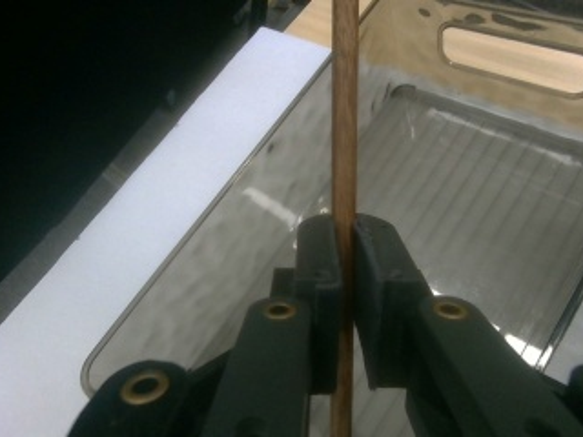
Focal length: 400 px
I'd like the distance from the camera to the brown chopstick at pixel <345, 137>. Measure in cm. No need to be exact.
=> 9 cm
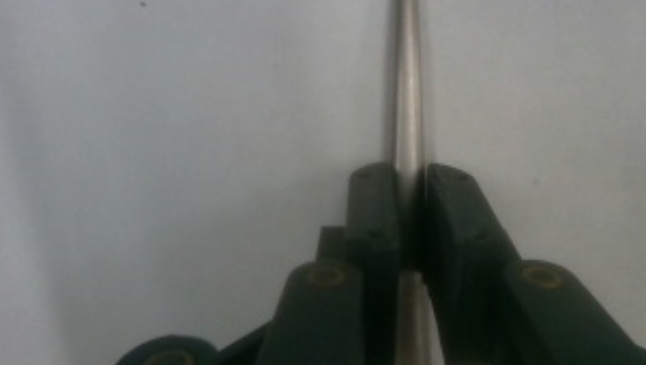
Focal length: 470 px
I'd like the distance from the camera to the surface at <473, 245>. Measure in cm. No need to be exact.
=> 6 cm
